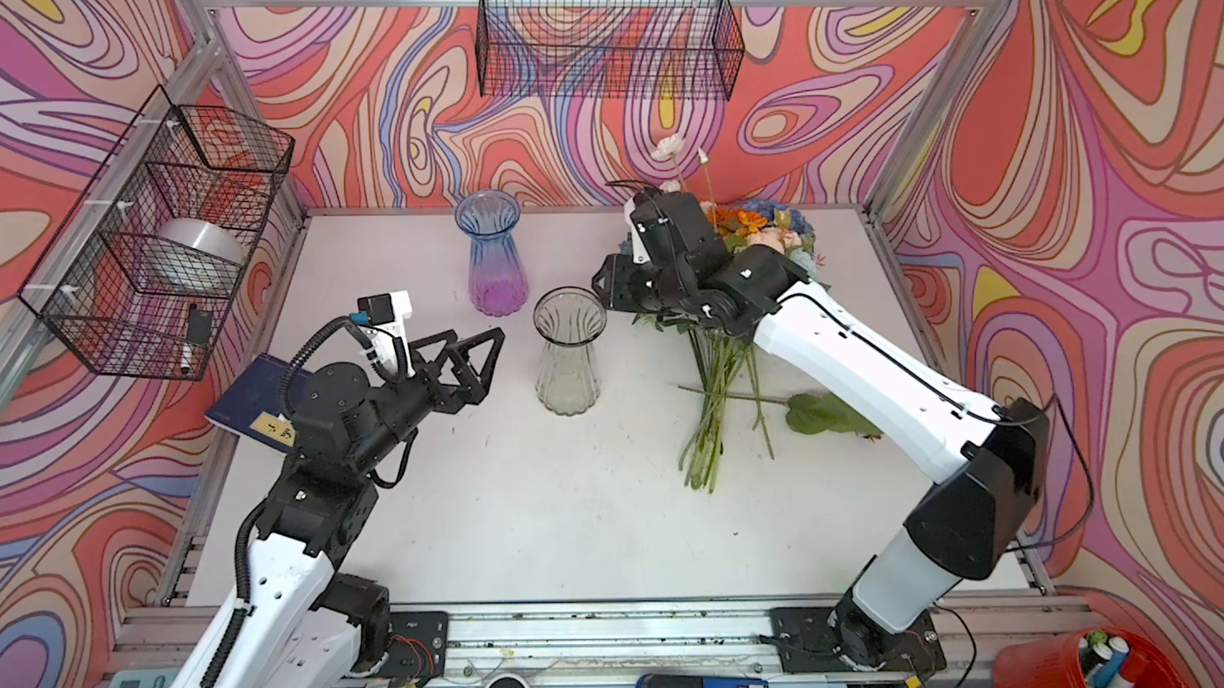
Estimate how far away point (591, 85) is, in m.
1.093
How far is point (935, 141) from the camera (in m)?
1.105
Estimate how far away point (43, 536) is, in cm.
64.9
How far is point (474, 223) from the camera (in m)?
0.965
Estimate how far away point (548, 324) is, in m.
0.842
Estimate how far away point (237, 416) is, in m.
0.922
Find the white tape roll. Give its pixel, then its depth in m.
(199, 256), 0.713 m
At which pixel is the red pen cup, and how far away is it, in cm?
(1101, 680), 66.6 cm
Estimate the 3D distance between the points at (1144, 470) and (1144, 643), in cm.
18.5
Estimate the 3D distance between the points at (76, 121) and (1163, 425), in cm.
128.4
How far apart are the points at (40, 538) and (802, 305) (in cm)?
81.1
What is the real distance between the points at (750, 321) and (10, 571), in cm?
76.8
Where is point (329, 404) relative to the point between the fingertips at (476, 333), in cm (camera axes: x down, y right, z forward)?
4.2, -10.4, -18.7
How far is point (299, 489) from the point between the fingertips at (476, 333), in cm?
25.1
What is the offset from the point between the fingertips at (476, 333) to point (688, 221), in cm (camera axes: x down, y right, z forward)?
-12.2, 22.2, -13.5
